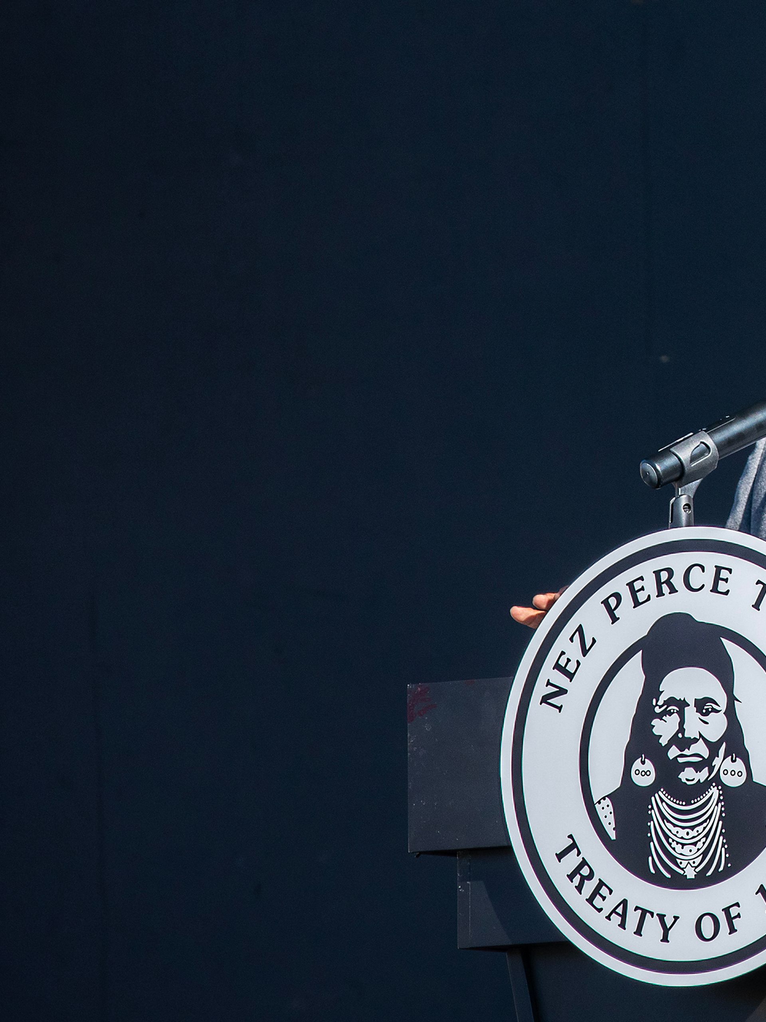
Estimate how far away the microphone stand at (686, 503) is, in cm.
1282.2
